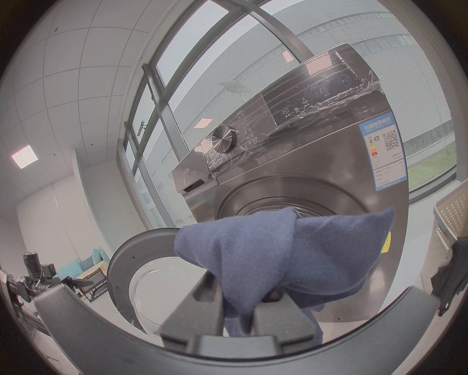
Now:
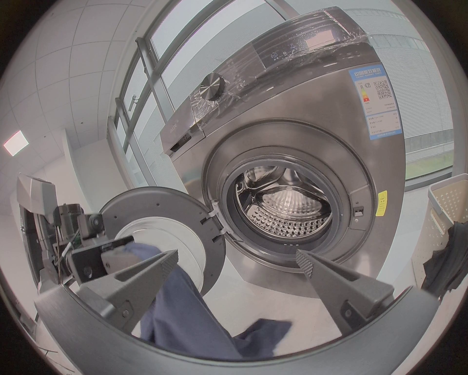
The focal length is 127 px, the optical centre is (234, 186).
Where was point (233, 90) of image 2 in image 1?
[245, 145]
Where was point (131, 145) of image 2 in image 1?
[140, 167]
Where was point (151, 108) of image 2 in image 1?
[158, 132]
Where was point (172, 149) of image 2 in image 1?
[185, 190]
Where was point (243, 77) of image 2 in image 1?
[255, 133]
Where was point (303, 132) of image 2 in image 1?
[312, 186]
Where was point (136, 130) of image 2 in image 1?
[144, 153]
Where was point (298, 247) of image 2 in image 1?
hidden
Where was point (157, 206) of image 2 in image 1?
[171, 247]
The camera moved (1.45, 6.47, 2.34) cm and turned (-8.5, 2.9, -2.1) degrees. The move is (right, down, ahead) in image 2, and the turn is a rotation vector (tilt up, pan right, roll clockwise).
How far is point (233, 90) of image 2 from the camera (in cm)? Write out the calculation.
Match in image 1: (245, 145)
Lens distortion: too large to triangulate
Depth: about 19.8 cm
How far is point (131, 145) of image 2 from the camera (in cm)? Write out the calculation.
Match in image 1: (140, 167)
Lens distortion: too large to triangulate
Depth: about 209.5 cm
